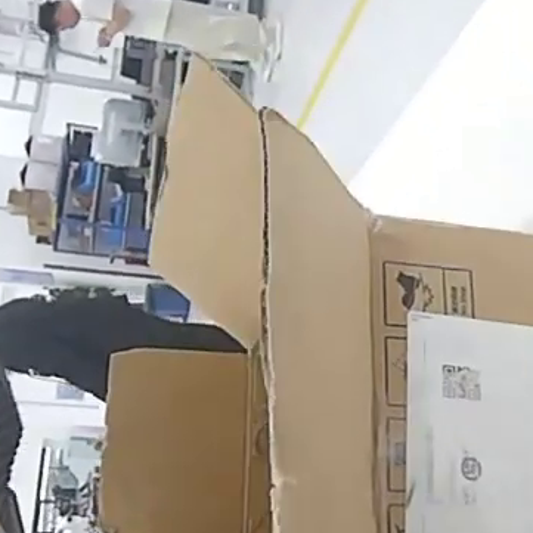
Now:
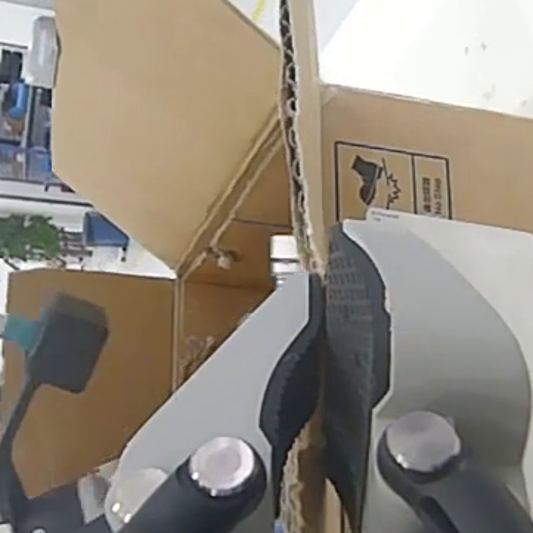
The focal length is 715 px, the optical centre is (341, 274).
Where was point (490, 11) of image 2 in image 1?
out of view
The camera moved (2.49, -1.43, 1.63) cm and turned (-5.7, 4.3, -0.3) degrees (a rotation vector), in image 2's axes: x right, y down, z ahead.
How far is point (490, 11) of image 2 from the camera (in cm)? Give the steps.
In image 1: out of view, so can't triangulate
Depth by eye: about 44.3 cm
